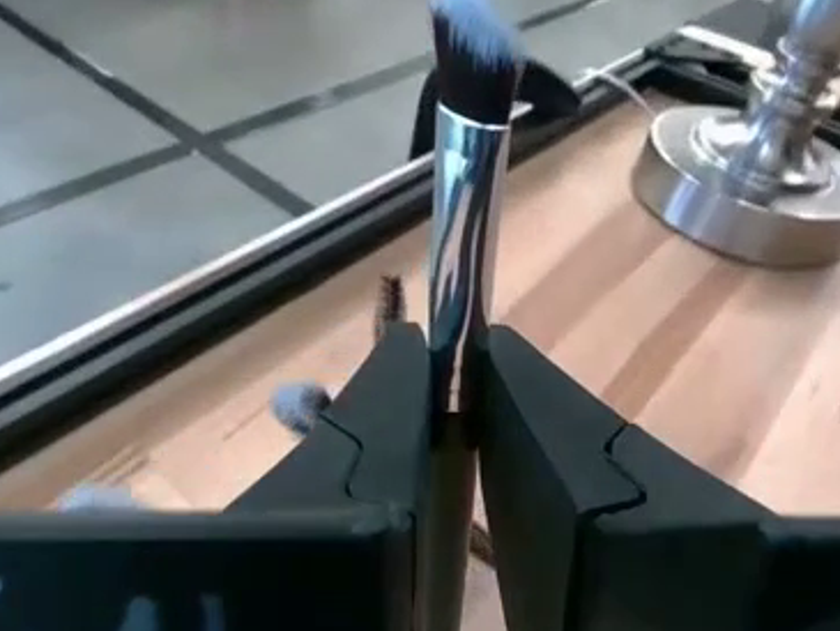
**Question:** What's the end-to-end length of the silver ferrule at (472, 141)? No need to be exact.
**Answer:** 4cm.

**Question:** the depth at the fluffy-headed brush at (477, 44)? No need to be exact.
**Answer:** 8cm.

